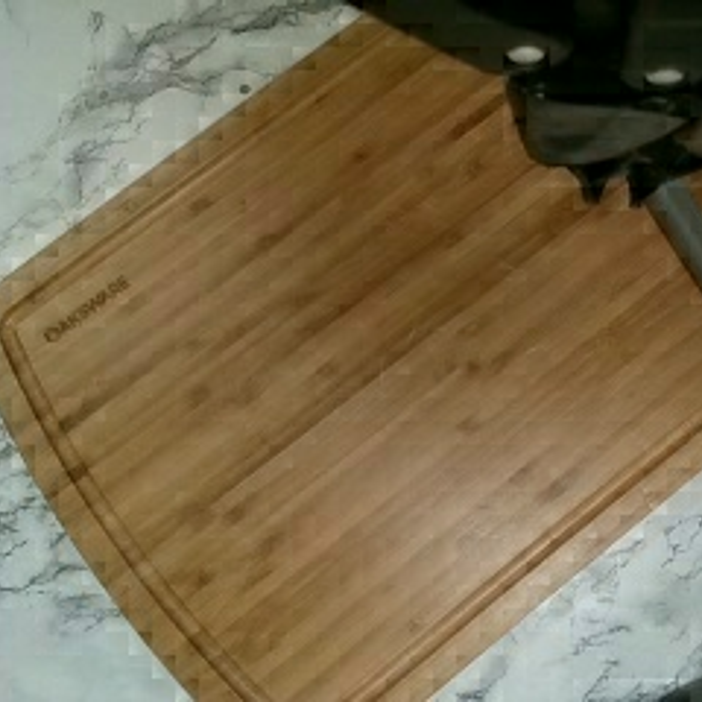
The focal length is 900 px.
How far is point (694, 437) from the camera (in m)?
0.442
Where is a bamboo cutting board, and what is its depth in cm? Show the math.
Location: (410, 410)
Edge pixels: (101, 573), (591, 208)
Apparent size = sqrt((591 - 101)^2 + (573 - 208)^2) = 611 px
Physical size ≈ 30.3 cm
Distance = focal length * physical size / apparent size = 900 * 30.3 / 611 = 44.6 cm
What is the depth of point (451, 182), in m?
0.466
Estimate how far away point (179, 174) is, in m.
0.468
